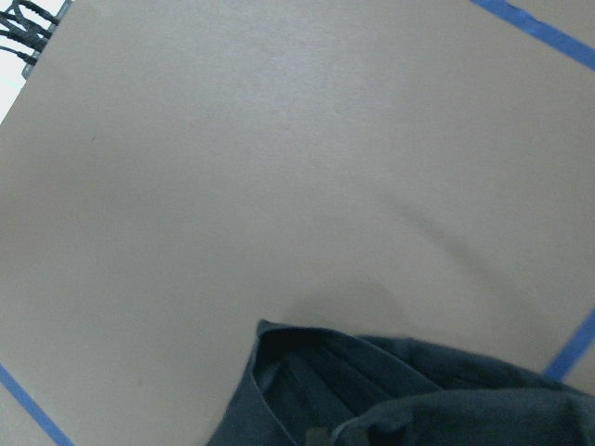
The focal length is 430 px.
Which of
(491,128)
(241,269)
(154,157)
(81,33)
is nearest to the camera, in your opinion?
(491,128)

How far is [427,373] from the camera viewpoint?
0.240 m

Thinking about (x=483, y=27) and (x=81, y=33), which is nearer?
(x=483, y=27)

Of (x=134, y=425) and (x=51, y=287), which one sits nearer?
(x=134, y=425)

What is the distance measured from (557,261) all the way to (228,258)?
19.3cm

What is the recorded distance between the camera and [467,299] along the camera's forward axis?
0.246 m

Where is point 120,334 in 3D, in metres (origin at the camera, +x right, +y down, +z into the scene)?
(-0.123, 0.078, 0.298)

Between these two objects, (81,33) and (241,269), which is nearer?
(241,269)

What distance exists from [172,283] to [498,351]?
0.206m

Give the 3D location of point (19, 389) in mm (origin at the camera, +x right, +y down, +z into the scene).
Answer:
(-206, 124, 316)

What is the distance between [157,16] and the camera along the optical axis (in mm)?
308

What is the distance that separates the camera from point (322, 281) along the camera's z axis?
0.265m

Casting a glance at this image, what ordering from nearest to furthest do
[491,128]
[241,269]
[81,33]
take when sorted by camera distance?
[491,128]
[241,269]
[81,33]

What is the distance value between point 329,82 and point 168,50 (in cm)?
12.0

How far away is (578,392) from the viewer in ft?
0.751

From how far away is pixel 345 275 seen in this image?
0.262 m

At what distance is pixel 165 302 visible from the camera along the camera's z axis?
0.953 ft

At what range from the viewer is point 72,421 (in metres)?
0.303

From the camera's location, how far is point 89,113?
0.316m

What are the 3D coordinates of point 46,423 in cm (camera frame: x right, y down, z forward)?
(-18.2, 14.6, 30.8)

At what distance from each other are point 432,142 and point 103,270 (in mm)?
238

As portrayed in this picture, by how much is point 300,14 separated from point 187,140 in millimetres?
113

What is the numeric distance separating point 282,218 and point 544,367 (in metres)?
0.171
